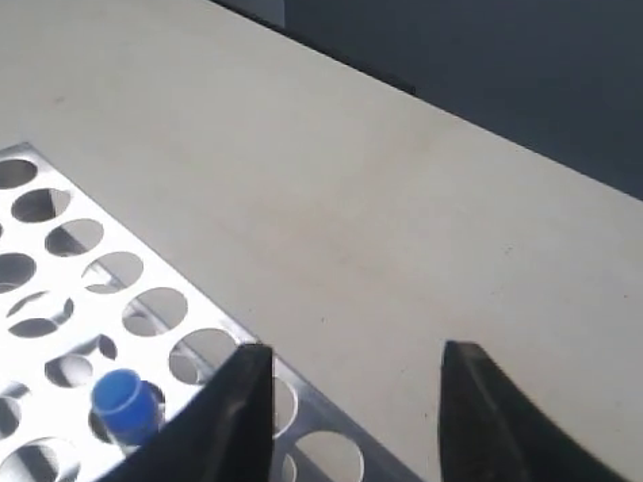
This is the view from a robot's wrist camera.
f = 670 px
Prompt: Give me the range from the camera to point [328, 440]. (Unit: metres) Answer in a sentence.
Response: I'd say 0.193 meters.

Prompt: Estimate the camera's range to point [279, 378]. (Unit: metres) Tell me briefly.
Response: Somewhere near 0.201 meters.

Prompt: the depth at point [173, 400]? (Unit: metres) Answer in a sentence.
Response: Its depth is about 0.196 meters.

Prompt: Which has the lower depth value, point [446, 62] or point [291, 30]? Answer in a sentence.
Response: Point [446, 62] is in front.

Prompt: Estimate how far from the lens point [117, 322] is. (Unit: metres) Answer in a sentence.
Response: Its depth is about 0.221 meters.

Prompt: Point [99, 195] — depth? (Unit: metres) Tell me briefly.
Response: Around 0.405 meters.

